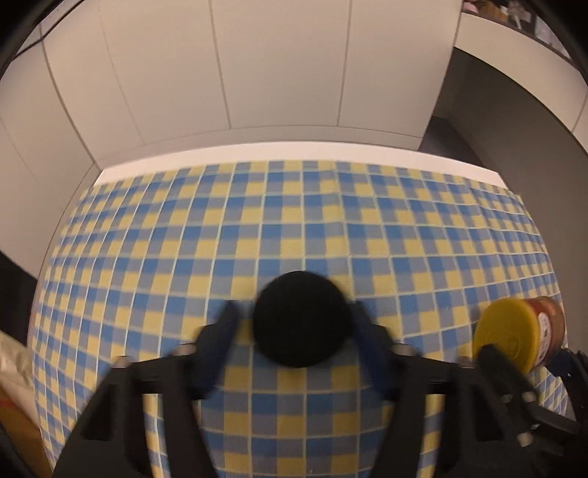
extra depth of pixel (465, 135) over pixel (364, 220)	91.7 centimetres
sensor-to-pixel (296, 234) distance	15.2 centimetres
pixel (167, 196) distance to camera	17.2 centimetres
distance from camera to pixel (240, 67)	60.5 centimetres
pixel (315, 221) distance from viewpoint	15.6 centimetres
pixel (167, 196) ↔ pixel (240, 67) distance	75.3 centimetres
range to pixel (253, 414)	9.7 centimetres
